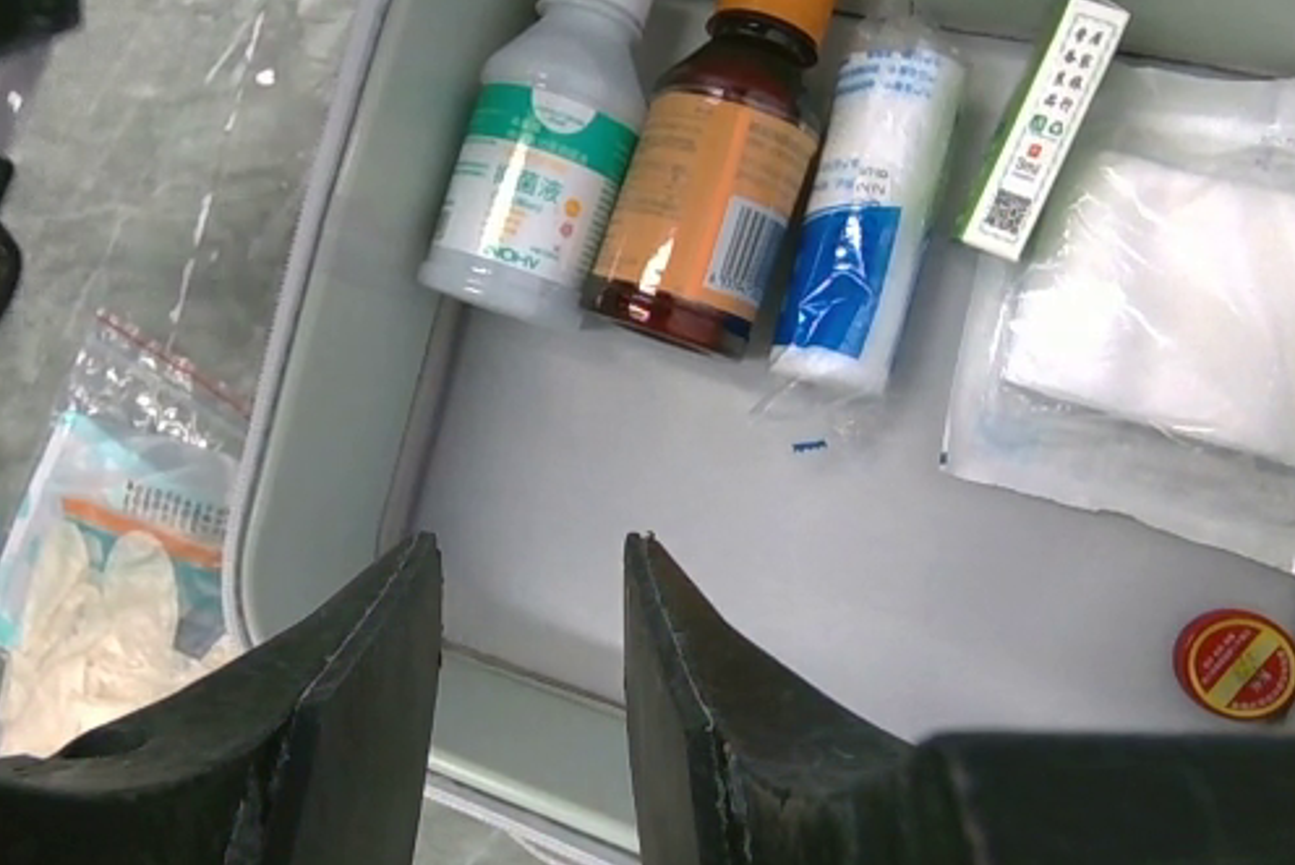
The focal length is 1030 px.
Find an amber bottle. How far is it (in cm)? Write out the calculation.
Location: (729, 142)
Edges: (646, 118), (806, 175)
Size in the image = √((806 - 646)² + (175 - 118)²) = 170 px
True size ≈ 4.2 cm
Distance = focal length · true size / size in the image = 1030 · 4.2 / 170 = 25.4 cm
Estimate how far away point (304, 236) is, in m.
0.237
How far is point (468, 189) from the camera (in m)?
0.262
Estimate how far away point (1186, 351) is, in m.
0.235
